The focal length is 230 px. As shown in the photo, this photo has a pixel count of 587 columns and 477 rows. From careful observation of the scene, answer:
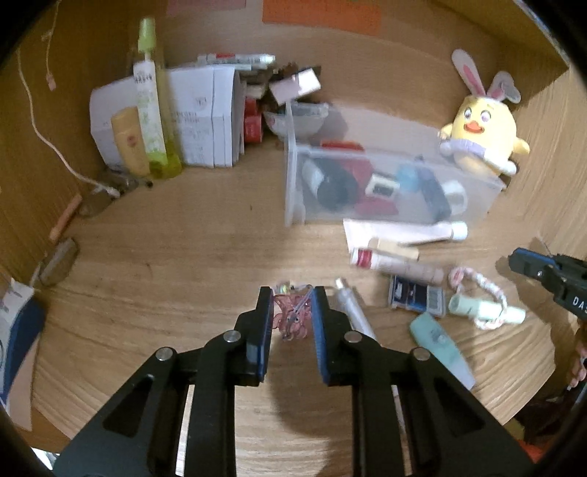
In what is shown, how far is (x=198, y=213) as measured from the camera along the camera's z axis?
0.21 m

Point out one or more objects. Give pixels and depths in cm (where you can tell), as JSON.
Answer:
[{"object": "white cord", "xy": [55, 147]}, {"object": "small pink translucent charm", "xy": [292, 317], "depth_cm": 12.6}]

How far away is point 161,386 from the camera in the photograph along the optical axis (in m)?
0.05

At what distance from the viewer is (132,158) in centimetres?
23.1

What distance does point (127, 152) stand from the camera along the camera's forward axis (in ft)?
0.73

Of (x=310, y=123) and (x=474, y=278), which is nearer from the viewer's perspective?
(x=474, y=278)

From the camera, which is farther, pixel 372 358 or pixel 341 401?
pixel 341 401

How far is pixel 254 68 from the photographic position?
21.1cm

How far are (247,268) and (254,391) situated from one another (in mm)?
93

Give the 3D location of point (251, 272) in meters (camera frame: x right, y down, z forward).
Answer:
(-0.032, 0.027, 0.169)

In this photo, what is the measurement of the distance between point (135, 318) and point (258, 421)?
11.2 centimetres

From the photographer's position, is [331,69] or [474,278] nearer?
[474,278]

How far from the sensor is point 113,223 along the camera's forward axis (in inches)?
7.70

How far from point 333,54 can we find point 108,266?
44.8 centimetres

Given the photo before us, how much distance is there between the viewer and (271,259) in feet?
0.59

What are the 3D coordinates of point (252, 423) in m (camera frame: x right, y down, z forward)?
(-0.023, 0.105, 0.093)

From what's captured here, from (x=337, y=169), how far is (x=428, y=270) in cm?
11.1

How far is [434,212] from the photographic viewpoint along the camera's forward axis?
0.20 meters
